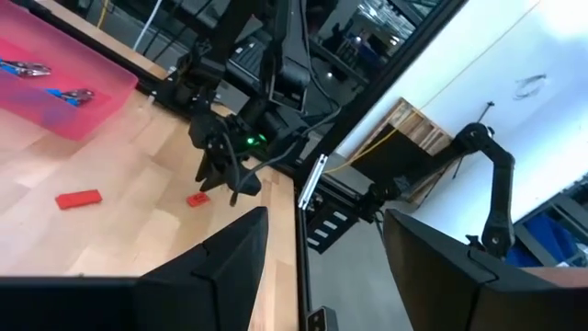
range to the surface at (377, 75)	70 cm
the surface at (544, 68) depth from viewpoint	283 cm
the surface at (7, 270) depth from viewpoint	31 cm
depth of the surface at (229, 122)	49 cm
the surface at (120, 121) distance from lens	57 cm
